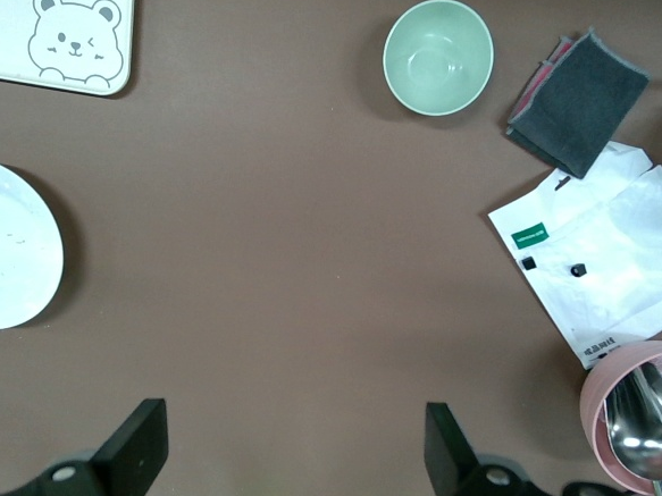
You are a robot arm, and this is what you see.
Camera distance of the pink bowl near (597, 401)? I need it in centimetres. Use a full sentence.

Along the camera's viewing axis, the pink bowl near (597, 401) is 53.5 centimetres out.

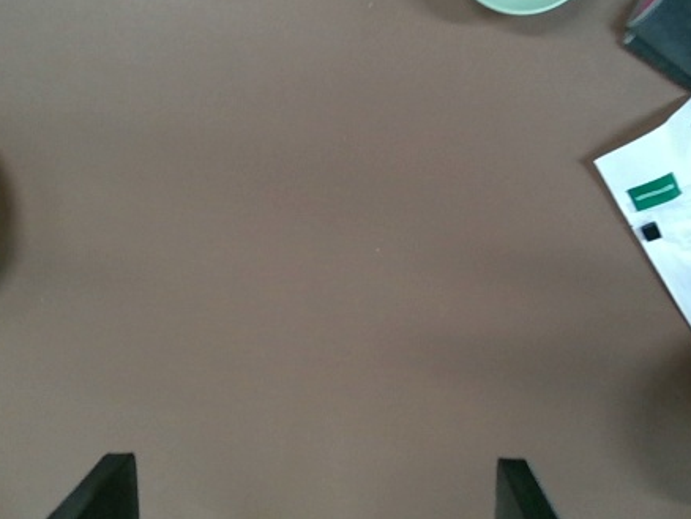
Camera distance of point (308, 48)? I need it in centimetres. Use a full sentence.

Along the camera's viewing axis, point (308, 48) is 52.5 centimetres out.

